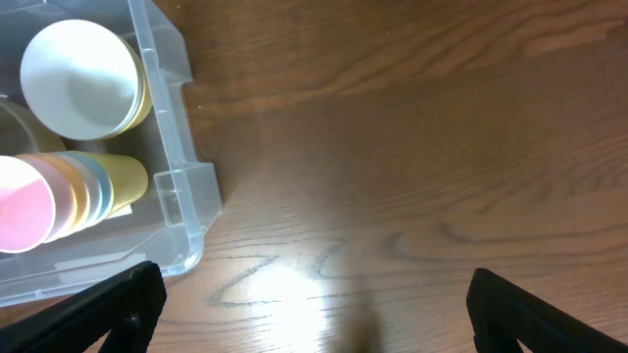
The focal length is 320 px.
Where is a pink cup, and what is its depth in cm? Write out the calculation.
Location: (26, 200)
Opposite edges: (27, 164), (27, 249)
Apparent size = 249 - 164 = 85 px
Actual size ≈ 6.6 cm
Distance from the camera = focal length * actual size / apparent size = 320 * 6.6 / 85 = 24.8 cm
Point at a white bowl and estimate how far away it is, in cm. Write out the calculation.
Location: (79, 75)
Opposite edges: (40, 119), (120, 40)
Apparent size = sqrt((120 - 40)^2 + (119 - 40)^2) = 112 px
Actual size ≈ 11.5 cm
Distance from the camera = focal length * actual size / apparent size = 320 * 11.5 / 112 = 32.9 cm
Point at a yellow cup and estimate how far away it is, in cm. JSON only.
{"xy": [123, 167], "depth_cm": 34.6}
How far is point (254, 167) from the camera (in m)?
0.40
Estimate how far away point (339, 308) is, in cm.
41.8
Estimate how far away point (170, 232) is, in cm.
40.0
